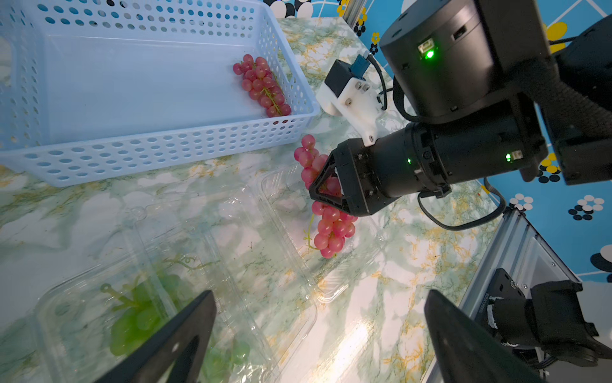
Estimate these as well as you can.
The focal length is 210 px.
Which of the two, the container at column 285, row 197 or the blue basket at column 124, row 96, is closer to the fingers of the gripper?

The container.

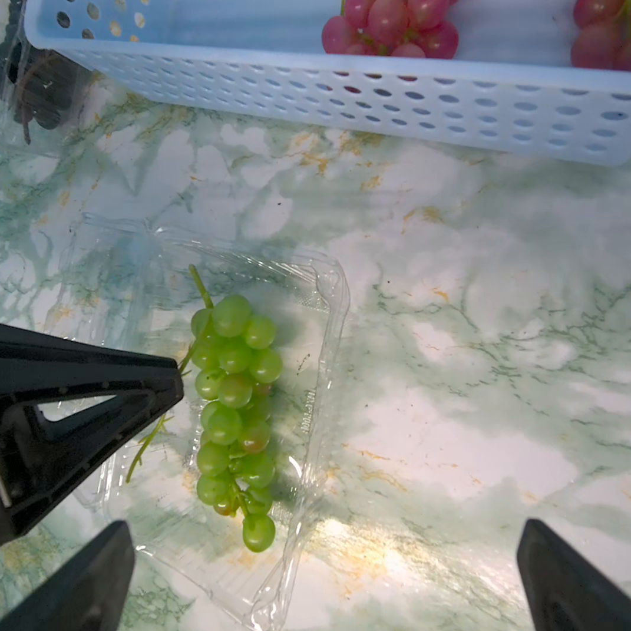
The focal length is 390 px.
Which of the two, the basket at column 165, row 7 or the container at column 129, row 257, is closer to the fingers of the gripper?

The container.

